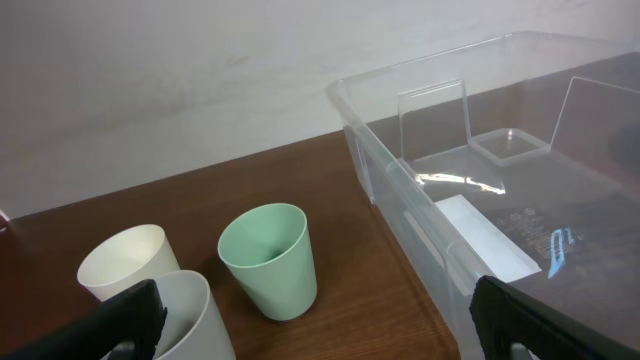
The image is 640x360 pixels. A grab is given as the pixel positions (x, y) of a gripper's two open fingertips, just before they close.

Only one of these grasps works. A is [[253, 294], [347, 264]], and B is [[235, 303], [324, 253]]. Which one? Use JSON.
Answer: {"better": "B", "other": "finger_hits_object"}

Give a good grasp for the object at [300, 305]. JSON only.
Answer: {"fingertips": [[230, 302], [328, 258]]}

